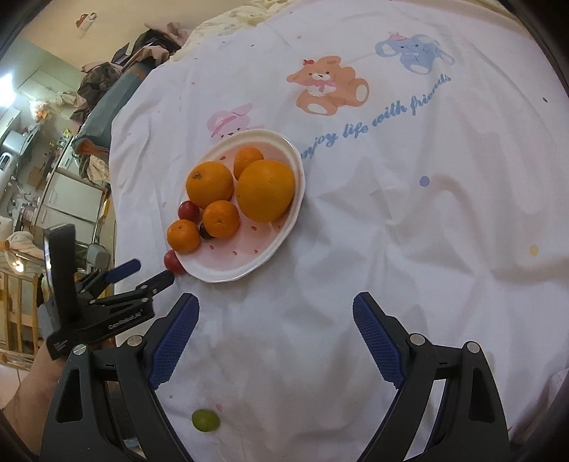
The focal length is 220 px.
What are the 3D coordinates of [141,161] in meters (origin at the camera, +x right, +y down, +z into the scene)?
(-0.313, -0.173, 0.418)

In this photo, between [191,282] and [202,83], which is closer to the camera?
[191,282]

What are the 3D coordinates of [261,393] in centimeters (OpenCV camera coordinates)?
(-1.4, 15.0, 16.9)

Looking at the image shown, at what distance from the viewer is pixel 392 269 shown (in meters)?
0.163

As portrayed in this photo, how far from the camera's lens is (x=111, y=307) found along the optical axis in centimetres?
14.9

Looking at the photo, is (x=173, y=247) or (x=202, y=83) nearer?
(x=173, y=247)

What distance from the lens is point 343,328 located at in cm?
16.1

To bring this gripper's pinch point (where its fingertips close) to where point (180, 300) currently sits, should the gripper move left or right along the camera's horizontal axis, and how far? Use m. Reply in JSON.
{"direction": "left", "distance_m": 0.051}

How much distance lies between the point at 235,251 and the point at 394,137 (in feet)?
0.713

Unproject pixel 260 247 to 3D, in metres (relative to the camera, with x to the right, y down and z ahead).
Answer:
(-0.016, 0.011, 0.232)

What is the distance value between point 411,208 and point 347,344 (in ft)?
0.418

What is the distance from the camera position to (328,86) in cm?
24.3

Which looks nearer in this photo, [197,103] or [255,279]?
[255,279]

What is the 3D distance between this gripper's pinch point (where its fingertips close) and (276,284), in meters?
0.082

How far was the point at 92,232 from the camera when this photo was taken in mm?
1838

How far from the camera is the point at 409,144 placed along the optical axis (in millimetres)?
175

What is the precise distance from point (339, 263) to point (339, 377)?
3.83 inches

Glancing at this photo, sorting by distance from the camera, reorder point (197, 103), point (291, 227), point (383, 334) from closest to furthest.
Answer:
point (383, 334)
point (291, 227)
point (197, 103)

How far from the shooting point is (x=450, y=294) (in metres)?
0.127

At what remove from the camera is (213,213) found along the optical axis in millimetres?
236

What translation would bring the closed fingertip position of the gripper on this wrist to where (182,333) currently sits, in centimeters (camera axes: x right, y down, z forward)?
(-4.6, 1.0, -3.8)

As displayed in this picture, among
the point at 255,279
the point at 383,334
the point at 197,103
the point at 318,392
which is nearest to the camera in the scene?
the point at 383,334

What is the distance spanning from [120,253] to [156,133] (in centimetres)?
31.0

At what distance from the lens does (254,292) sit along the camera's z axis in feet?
0.727

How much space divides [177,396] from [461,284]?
1.086 ft

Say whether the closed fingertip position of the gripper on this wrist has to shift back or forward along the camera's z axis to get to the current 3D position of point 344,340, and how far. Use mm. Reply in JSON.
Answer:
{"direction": "forward", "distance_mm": 28}

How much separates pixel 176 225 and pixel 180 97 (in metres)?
0.412
